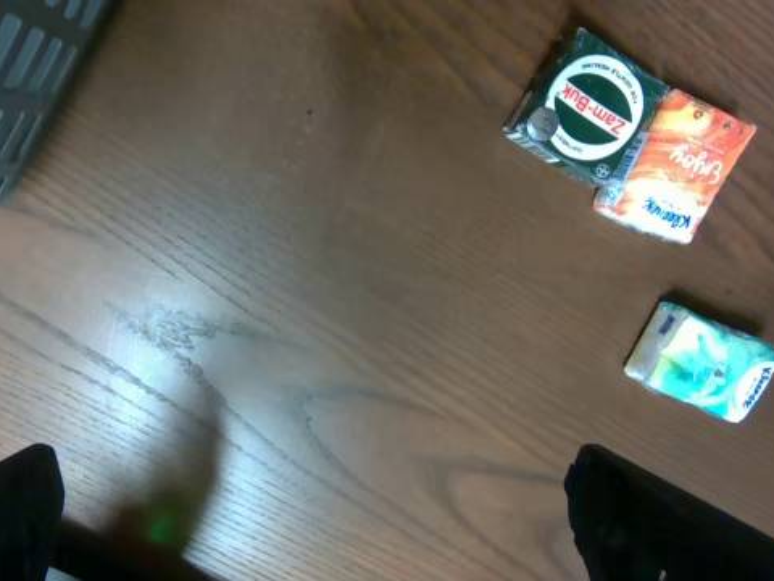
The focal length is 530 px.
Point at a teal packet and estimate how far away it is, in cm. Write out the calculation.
Pixel: (699, 362)
Edge pixels: (686, 402), (719, 325)
Size in the image = √((719 - 686)² + (402 - 325)²) = 84 px
True size ≈ 5.1 cm
Depth = focal length · true size / size in the image = 530 · 5.1 / 84 = 32.2 cm
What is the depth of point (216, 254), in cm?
32.3
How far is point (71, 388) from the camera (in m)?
0.34
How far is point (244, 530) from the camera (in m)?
0.37
